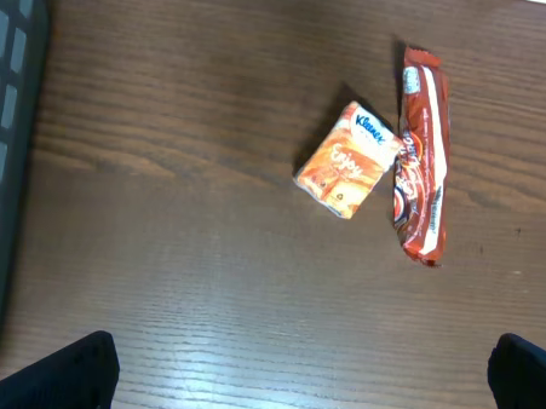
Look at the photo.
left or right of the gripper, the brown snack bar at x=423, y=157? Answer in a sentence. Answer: Relative to my fingers, the brown snack bar at x=423, y=157 is on my right.
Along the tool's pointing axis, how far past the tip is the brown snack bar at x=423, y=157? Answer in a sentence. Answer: The axial distance from the jaws to the brown snack bar at x=423, y=157 is 0.222 m.
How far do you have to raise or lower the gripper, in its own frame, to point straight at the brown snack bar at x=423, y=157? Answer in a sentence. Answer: The gripper's vertical error to the brown snack bar at x=423, y=157, expressed in its own frame, is 0.020 m down.
